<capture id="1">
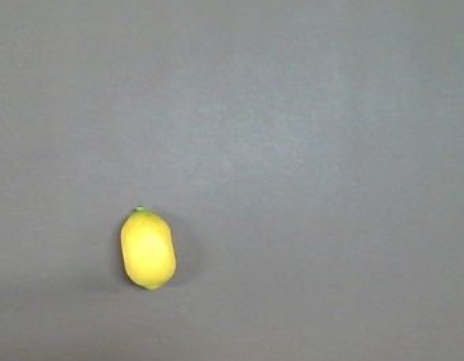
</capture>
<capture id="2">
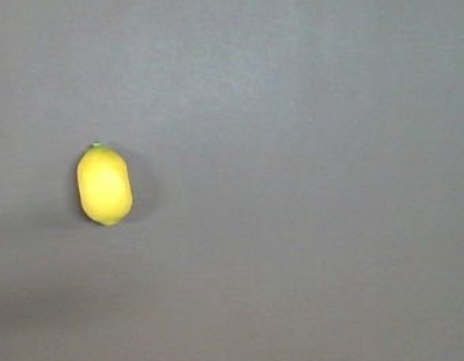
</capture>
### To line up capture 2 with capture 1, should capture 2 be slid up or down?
down

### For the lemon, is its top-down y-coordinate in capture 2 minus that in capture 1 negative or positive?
negative

